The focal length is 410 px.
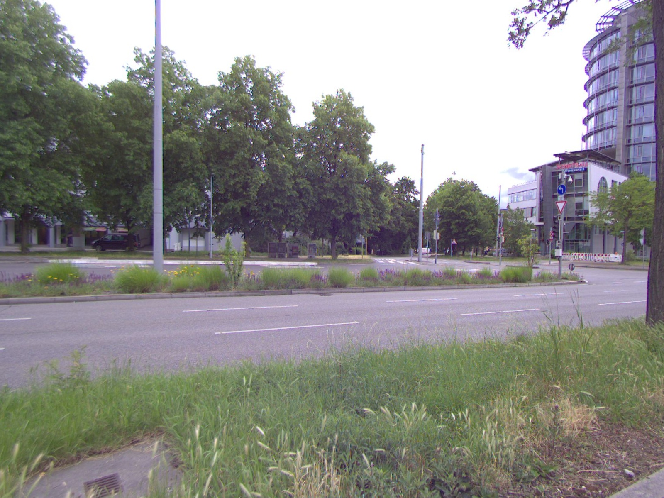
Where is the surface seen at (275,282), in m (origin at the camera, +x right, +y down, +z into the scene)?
(-2.05, 1.17, 14.88)

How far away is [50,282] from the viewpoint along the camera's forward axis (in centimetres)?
1171

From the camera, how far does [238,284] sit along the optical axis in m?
14.2

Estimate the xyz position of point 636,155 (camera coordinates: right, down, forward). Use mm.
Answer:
(56645, -16597, 75146)

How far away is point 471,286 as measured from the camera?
17774mm

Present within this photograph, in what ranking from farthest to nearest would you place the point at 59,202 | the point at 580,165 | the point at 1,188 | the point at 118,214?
1. the point at 580,165
2. the point at 118,214
3. the point at 59,202
4. the point at 1,188

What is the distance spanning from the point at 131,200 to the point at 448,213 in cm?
4589

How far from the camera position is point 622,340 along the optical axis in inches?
219

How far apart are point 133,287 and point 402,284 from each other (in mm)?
10062

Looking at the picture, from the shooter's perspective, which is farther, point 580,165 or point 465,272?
point 580,165

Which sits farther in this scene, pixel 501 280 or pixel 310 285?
pixel 501 280

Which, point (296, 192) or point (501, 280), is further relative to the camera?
point (296, 192)

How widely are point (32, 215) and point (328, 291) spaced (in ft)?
77.2

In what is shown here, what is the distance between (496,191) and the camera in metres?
57.0

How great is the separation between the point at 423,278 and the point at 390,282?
2.00 metres

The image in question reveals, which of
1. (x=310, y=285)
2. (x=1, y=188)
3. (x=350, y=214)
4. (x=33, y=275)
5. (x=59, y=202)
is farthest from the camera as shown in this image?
(x=350, y=214)

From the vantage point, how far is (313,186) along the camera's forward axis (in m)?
33.9

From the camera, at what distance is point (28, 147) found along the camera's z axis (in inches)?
914

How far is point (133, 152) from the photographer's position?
28.4 m

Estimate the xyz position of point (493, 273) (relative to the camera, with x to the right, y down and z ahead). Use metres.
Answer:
(8.18, 1.20, 20.59)

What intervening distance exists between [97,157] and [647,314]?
100 feet

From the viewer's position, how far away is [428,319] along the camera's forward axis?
29.0 feet

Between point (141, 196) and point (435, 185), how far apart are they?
60.7m
